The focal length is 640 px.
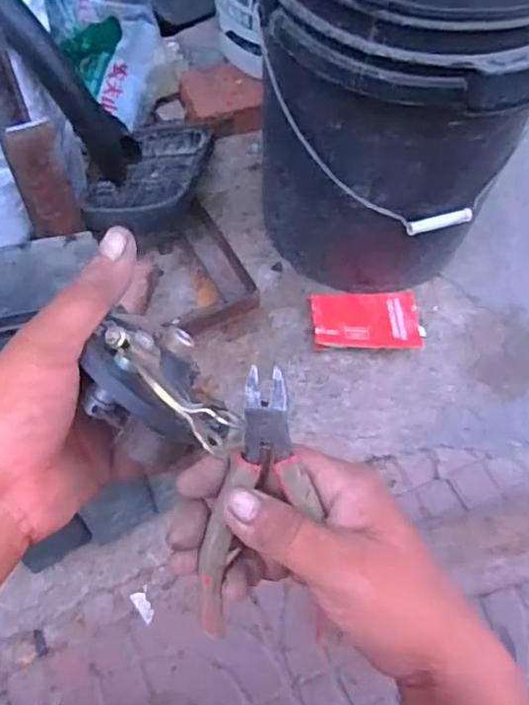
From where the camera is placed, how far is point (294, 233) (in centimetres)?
90.9

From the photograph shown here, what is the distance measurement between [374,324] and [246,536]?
63.0 centimetres

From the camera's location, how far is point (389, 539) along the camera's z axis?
0.933ft

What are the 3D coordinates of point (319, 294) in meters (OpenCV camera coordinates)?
(0.074, -0.074, 0.902)

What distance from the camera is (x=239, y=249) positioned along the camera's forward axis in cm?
97.1

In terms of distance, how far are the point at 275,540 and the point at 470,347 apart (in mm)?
687

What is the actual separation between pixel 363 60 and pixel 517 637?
64.4 cm

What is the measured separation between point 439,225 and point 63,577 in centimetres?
61.3

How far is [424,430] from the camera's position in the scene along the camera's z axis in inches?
33.80

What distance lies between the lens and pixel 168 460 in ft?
1.07

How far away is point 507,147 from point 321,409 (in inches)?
15.04

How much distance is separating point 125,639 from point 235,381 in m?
0.35

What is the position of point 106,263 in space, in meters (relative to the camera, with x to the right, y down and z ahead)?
(-0.075, -0.040, 0.303)

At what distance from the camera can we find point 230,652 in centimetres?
70.0

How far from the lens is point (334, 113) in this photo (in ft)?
2.26

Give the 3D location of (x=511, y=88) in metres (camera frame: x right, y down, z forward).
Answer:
(0.216, -0.228, 0.600)

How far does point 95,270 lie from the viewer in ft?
0.98

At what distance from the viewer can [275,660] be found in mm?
711
